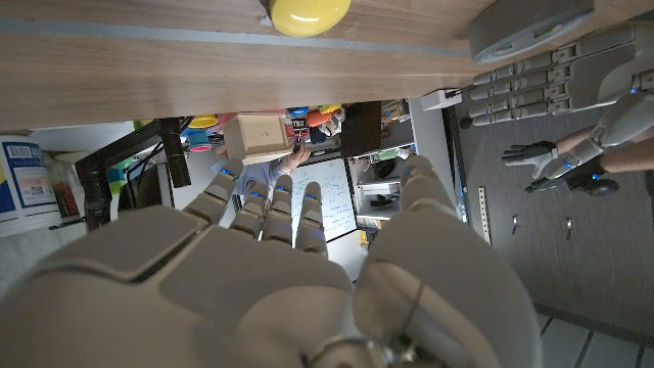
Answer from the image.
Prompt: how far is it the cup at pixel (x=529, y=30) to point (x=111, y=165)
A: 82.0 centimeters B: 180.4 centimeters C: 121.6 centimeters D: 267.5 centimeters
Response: A

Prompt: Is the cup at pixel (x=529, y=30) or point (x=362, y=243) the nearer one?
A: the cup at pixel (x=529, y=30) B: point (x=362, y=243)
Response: A

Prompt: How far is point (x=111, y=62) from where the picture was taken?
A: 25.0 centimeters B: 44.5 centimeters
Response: A

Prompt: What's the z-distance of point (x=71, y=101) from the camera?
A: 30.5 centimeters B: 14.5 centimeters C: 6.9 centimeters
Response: A

